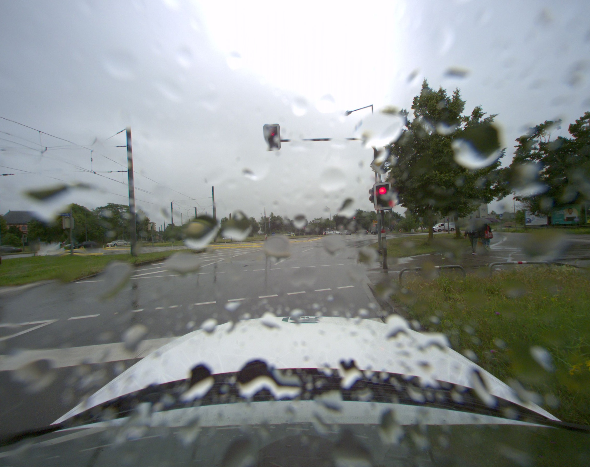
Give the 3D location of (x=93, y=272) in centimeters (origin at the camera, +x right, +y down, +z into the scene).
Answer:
(-753, 145, 856)

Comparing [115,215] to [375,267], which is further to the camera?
[115,215]

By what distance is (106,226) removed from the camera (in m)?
72.4

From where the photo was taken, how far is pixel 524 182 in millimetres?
36435

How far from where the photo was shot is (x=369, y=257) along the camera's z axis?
11.0 m

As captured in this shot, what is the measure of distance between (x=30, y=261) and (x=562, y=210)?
6004 centimetres

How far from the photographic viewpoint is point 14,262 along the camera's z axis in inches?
646

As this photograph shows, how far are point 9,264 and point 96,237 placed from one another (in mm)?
80818

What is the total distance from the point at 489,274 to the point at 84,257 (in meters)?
24.7

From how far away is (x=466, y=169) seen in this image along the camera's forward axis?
1310 centimetres

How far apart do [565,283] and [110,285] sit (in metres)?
10.9

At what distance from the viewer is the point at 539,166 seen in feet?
112

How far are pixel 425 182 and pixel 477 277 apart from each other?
1072 centimetres

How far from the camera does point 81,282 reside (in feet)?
24.7

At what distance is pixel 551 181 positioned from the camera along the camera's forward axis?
3252 centimetres

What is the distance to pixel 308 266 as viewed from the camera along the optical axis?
9713mm

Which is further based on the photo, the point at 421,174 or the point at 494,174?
the point at 494,174

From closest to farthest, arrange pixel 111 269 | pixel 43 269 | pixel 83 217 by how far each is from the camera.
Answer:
pixel 111 269 → pixel 43 269 → pixel 83 217

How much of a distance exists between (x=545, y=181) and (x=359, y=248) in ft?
124

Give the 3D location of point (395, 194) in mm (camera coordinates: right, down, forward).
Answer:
(7445, -2883, 16619)

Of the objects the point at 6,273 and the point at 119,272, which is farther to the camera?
the point at 6,273

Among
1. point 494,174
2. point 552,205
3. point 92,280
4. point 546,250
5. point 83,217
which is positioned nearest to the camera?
point 92,280

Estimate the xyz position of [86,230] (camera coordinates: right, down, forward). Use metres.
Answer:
(-61.11, -0.92, 66.90)
